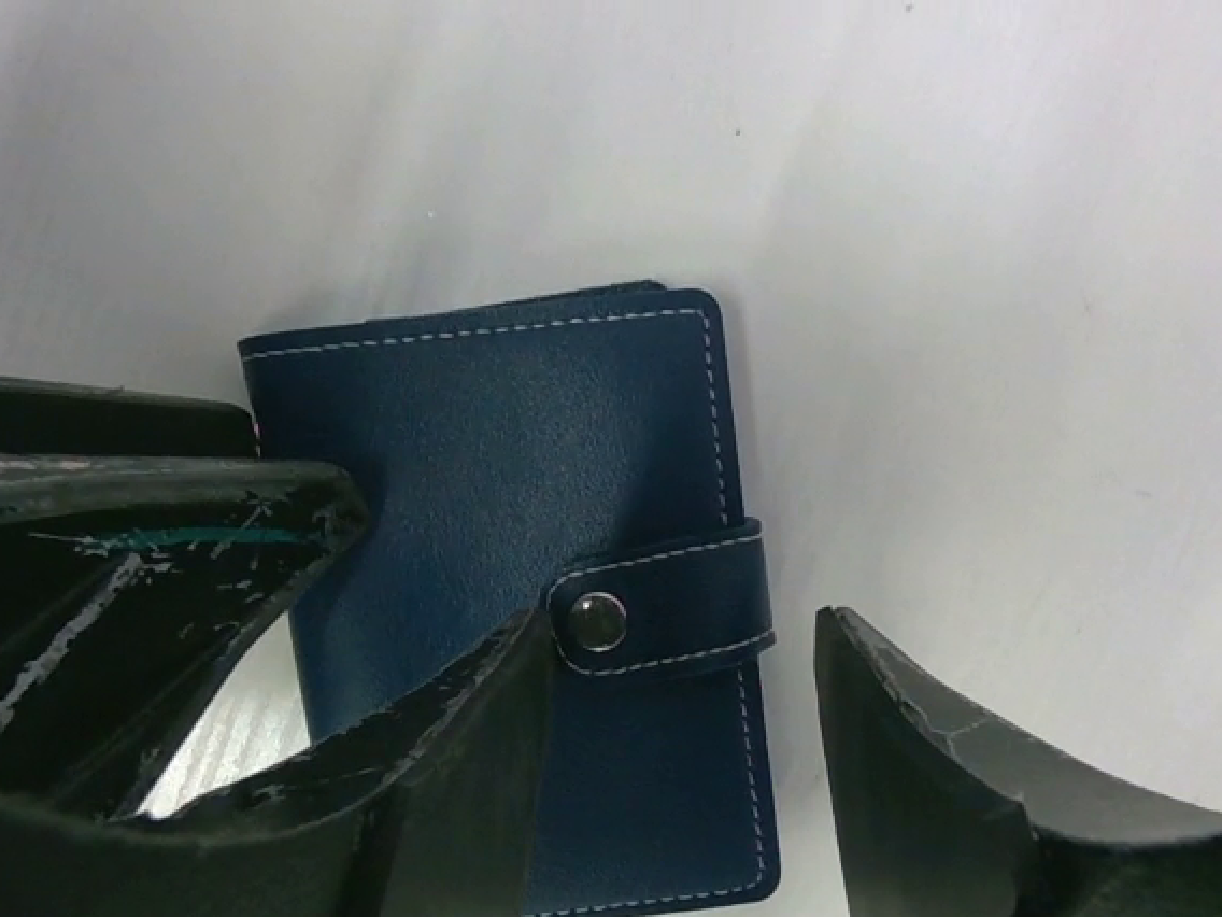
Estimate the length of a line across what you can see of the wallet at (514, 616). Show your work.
Real size ≈ 8.2 cm
Opposite edges: (294, 648), (765, 581)
Apparent size = sqrt((765 - 294)^2 + (648 - 581)^2) = 476 px
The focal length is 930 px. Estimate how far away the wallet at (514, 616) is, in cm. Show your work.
Depth = focal length * real size / apparent size = 930 * 8.2 / 476 = 16.0 cm
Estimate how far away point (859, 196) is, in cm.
16.0
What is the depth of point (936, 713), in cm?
9.8
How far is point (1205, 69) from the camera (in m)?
0.160
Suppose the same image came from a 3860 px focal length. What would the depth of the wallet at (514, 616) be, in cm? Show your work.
Depth = focal length * real size / apparent size = 3860 * 8.2 / 476 = 66.5 cm
